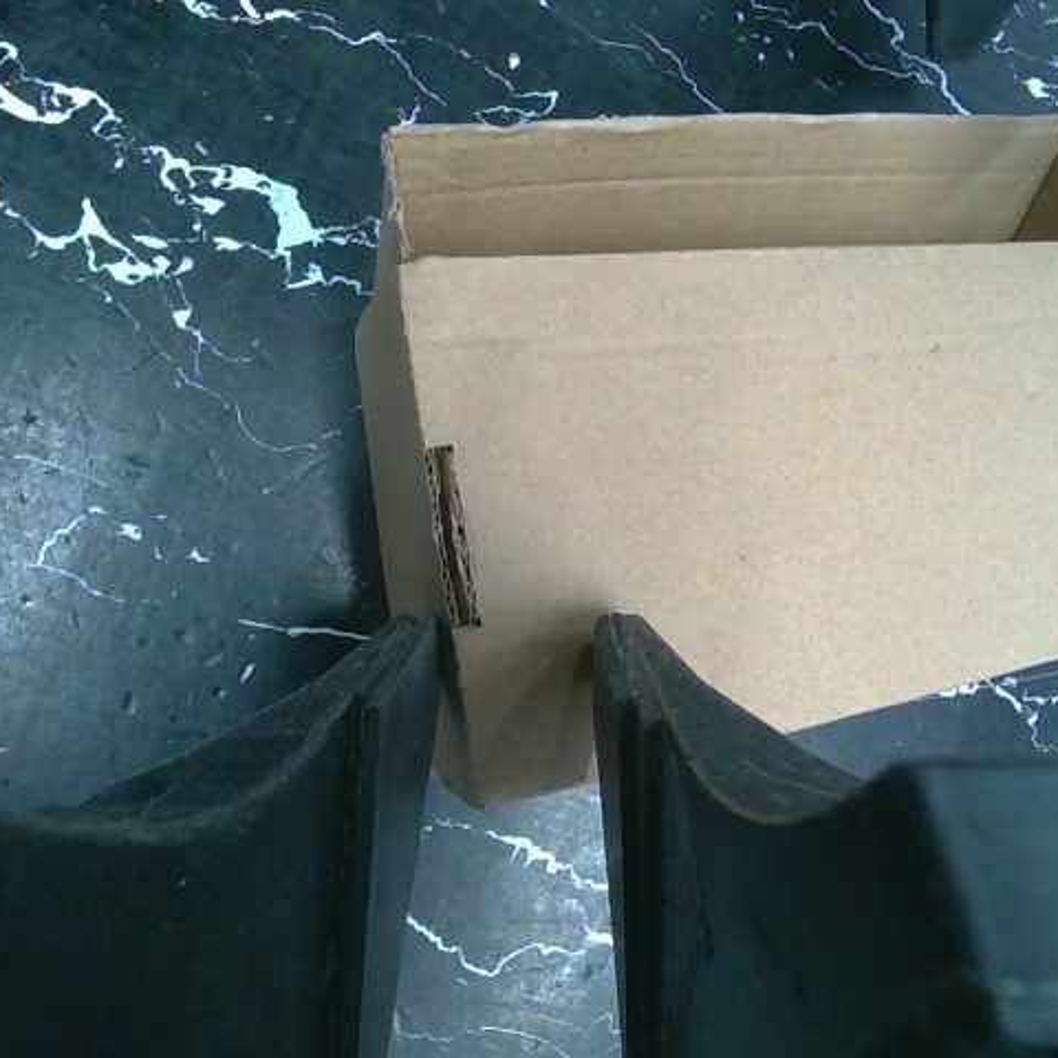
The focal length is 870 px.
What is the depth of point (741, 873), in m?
0.052
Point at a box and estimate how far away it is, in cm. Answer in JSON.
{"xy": [799, 461], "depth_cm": 16.3}
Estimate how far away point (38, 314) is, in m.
0.166
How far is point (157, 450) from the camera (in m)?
0.173
